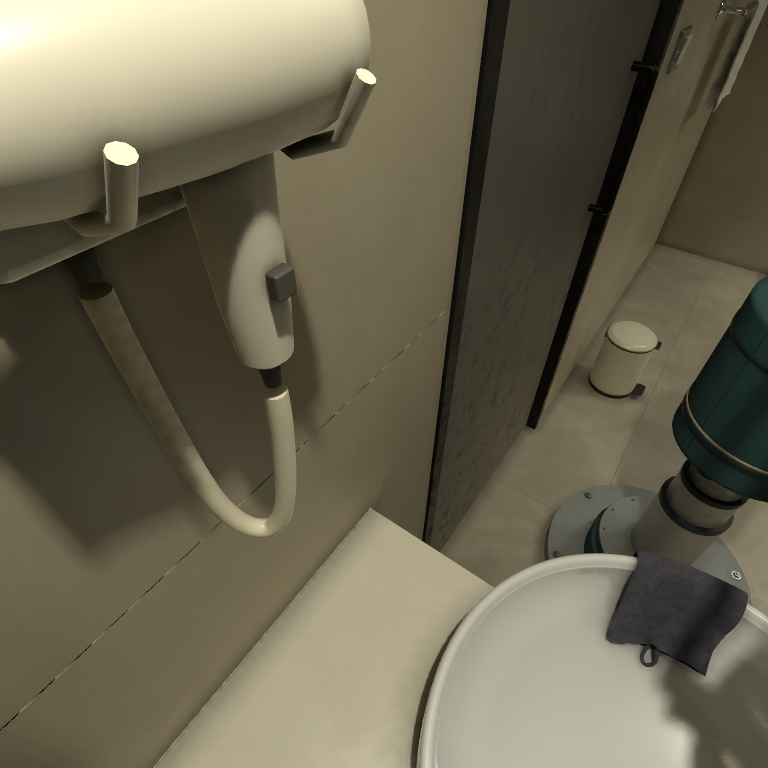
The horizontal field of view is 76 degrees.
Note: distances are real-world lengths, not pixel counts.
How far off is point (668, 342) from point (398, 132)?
2257 millimetres

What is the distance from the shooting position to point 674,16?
0.98m

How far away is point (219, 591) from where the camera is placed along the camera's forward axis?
473mm

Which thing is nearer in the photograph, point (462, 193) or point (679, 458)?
point (462, 193)

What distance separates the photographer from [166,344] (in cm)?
30.0

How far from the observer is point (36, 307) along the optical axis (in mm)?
230

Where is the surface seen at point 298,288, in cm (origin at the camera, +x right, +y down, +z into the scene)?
(-6.6, -7.4, 38.1)

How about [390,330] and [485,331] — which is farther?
[485,331]

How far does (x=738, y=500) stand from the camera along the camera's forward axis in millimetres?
1105

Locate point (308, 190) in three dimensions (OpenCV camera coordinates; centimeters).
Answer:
(-5.3, -13.5, 34.5)

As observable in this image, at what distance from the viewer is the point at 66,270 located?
234mm

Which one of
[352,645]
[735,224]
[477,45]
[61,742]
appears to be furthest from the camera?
[735,224]

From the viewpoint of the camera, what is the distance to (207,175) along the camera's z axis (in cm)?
17.3

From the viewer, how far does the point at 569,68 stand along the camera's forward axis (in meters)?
0.73

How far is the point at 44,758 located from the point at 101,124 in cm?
45.7

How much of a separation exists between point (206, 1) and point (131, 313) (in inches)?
6.88

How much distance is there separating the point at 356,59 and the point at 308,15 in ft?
0.09

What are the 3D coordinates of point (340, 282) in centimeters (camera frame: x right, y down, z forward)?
(-3.7, -8.7, 42.3)

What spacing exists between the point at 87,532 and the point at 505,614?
470mm

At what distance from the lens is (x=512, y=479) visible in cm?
171.9

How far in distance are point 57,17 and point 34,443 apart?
211 millimetres

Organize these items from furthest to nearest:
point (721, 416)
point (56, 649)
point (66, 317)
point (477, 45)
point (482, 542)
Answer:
point (482, 542) > point (721, 416) > point (477, 45) > point (56, 649) > point (66, 317)
